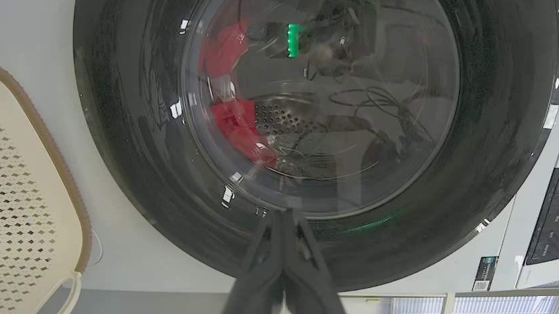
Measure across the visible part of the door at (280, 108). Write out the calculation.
Actual size ≈ 43.8 cm
Endpoints: (83, 108), (548, 108)
Size in the image = 548 − 83 = 465 px
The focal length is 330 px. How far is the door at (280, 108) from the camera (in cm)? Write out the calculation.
Distance from the camera = focal length × actual size / size in the image = 330 × 43.8 / 465 = 31.1 cm
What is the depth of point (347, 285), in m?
0.395
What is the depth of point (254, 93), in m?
0.410
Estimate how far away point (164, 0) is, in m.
0.288
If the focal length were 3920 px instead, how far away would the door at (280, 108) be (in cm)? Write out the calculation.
Distance from the camera = focal length × actual size / size in the image = 3920 × 43.8 / 465 = 369.2 cm
